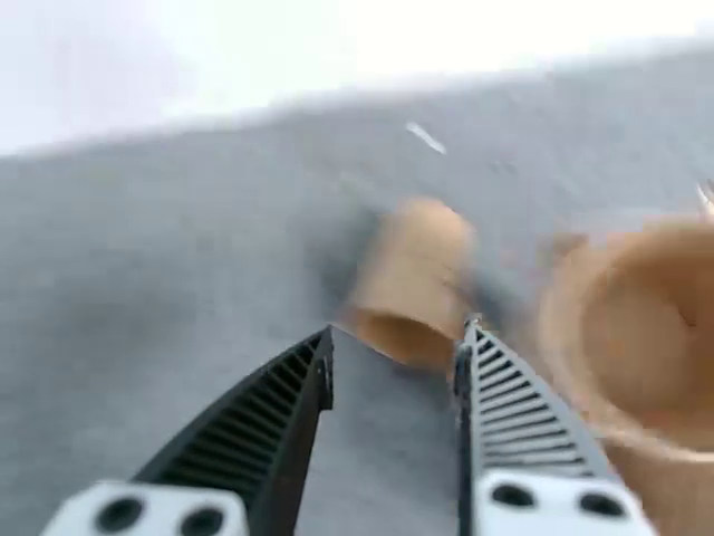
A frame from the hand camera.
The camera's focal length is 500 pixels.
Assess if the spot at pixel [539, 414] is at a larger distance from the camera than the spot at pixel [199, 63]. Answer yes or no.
no
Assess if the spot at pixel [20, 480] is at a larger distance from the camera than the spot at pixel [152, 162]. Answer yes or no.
no
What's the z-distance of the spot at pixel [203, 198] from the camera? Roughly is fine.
391 millimetres from the camera.
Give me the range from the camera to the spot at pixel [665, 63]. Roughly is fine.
It's 391 millimetres away.
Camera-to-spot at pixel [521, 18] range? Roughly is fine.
Its depth is about 382 millimetres.
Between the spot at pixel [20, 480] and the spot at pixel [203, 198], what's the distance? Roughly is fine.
229 millimetres
